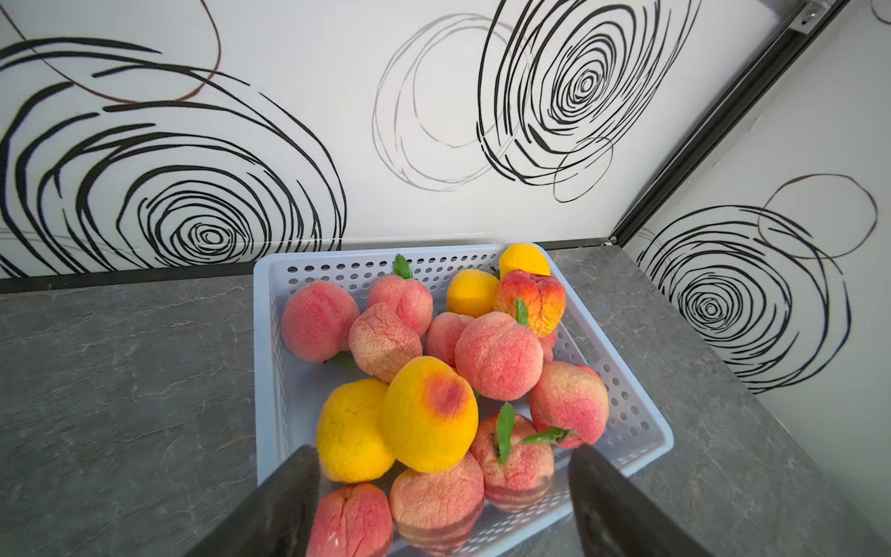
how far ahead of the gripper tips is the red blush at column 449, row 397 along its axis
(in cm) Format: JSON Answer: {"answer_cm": 9.3}
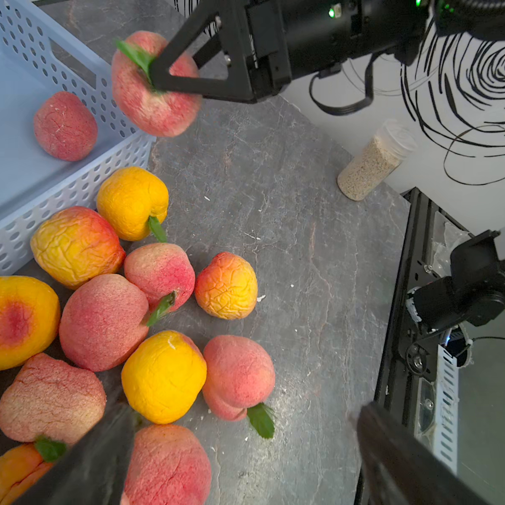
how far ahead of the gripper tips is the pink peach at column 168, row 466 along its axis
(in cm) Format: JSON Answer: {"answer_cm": 4.8}
